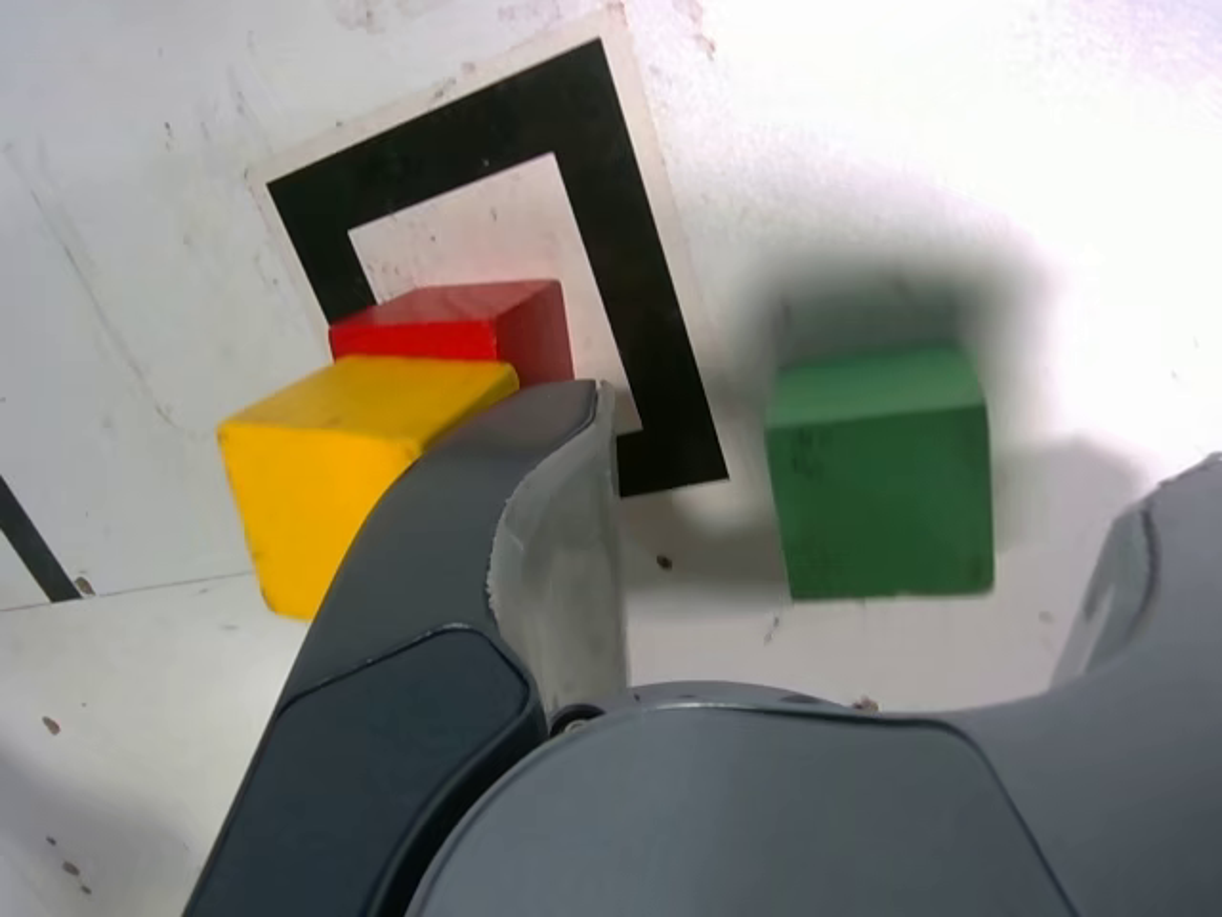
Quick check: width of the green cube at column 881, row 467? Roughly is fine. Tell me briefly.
Looks like 0.04 m.
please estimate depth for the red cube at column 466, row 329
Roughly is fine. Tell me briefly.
I'd say 0.15 m.
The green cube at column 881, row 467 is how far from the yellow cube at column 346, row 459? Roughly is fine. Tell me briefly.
Somewhere around 0.10 m.
